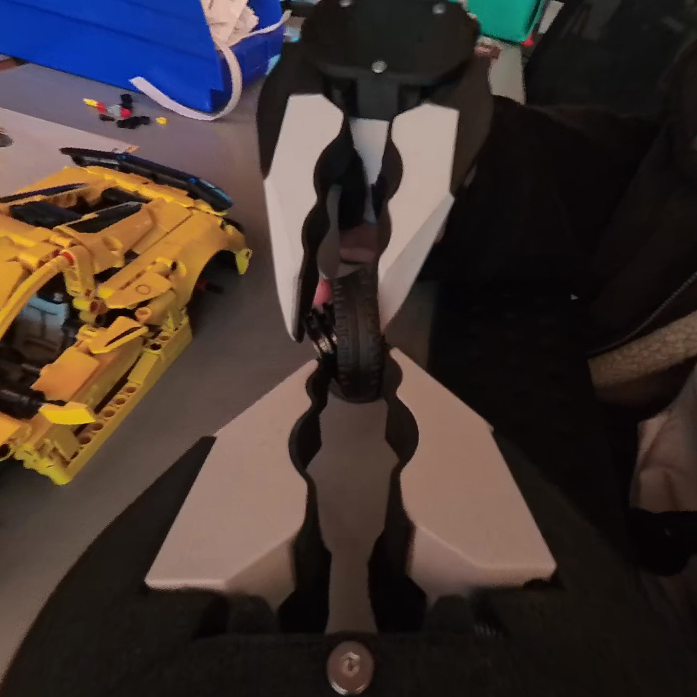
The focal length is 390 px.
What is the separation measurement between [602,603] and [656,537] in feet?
0.637

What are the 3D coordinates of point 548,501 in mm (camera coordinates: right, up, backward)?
(40, -31, -73)

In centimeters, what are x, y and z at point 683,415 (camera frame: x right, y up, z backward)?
(22.4, -4.7, -25.2)

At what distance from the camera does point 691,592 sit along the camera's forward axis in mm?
187

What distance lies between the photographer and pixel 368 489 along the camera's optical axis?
19.0 centimetres

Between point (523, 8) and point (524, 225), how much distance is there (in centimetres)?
118.4

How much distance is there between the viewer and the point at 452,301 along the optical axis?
0.282 m

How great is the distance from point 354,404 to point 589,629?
17.8 centimetres

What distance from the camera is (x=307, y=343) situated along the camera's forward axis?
0.830 feet

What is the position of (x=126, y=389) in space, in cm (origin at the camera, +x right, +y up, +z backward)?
(-11.2, -2.3, -20.1)

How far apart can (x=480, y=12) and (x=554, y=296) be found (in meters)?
1.171

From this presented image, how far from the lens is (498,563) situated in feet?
0.201

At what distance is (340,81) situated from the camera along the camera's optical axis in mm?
177

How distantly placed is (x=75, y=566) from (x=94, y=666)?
0.019 metres

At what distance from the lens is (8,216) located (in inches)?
7.60

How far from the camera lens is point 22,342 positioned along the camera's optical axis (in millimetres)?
195

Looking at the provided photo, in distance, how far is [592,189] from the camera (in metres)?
0.246
